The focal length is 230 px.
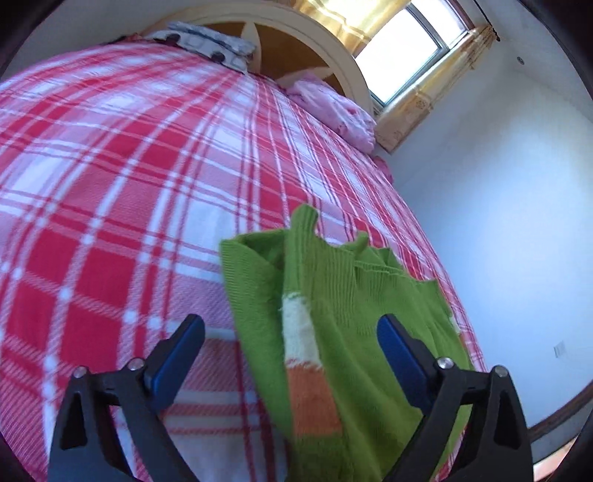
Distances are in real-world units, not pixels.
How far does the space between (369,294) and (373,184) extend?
0.521 meters

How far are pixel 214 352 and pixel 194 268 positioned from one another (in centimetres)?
5.2

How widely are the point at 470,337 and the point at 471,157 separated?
1.724 meters

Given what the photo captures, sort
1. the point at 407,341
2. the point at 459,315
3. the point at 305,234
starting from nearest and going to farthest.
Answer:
the point at 407,341 → the point at 305,234 → the point at 459,315

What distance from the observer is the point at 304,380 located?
0.291 feet

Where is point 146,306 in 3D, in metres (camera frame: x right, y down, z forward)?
(-0.075, 0.028, 0.099)

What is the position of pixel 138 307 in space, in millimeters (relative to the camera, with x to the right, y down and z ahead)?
(-78, 28, 96)

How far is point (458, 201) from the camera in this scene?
142.9 cm

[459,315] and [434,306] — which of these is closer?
[434,306]

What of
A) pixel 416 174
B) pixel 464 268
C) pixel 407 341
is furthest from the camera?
pixel 416 174

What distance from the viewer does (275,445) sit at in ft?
0.294

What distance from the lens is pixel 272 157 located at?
1.009 feet

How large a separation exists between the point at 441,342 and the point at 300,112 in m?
0.918

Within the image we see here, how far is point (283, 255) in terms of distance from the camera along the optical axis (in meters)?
0.163

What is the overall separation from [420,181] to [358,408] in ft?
7.335

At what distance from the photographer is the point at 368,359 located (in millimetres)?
155

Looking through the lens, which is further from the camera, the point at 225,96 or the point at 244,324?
the point at 225,96

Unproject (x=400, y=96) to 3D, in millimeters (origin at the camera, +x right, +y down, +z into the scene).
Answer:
(835, -1172, 1255)

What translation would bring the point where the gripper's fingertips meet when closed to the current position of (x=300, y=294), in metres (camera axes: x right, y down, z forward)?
(0.006, -0.013, -0.014)

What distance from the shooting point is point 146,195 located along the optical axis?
0.135 meters

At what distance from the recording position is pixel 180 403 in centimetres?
8.0

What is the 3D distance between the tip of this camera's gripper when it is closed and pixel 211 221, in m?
0.088

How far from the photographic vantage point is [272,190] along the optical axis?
243mm

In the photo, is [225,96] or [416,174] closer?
[225,96]

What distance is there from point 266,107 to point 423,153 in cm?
185.3

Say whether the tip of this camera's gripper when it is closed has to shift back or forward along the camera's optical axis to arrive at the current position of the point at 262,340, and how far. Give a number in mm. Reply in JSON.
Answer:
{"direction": "back", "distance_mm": 26}

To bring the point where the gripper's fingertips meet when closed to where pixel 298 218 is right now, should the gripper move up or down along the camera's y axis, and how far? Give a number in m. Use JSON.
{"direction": "up", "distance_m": 0.058}
